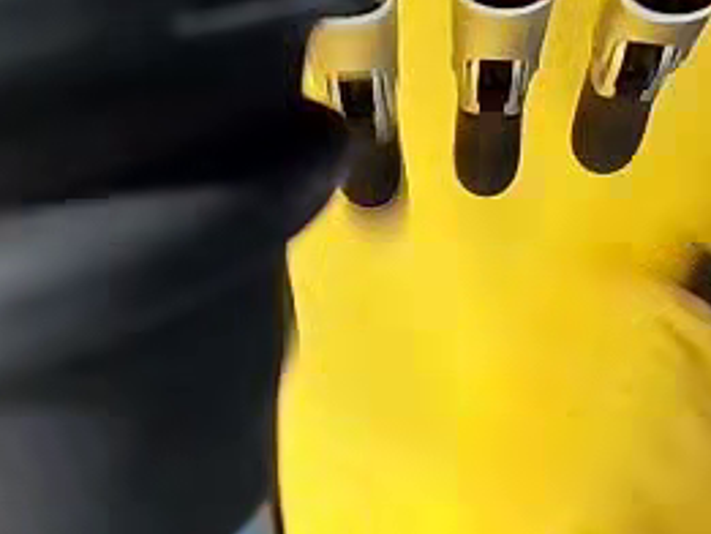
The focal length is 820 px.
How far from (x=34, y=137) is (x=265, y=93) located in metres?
0.015

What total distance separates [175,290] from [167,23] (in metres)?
0.016

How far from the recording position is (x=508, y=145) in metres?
0.169

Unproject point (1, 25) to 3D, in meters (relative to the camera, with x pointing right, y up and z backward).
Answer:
(-0.018, 0.012, -0.043)

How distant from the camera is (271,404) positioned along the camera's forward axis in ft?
0.207

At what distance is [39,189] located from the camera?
48 millimetres

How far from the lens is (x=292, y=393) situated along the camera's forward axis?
0.245 meters

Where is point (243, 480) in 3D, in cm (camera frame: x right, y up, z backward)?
(-0.8, -1.5, -6.1)

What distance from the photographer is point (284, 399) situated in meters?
0.244

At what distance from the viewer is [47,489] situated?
0.053m

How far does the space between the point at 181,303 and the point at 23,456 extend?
0.042ft

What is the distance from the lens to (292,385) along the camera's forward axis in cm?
24.4

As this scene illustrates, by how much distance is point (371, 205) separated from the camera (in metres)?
0.171

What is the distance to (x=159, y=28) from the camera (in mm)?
47

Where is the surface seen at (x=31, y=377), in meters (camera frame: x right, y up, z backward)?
(-0.018, -0.006, -0.049)
